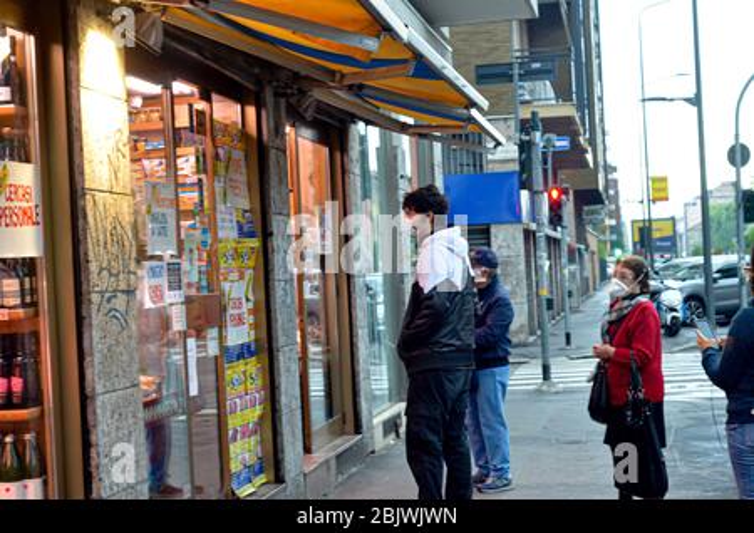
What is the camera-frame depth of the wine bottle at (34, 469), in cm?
437.5
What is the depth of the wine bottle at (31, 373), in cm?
439.1
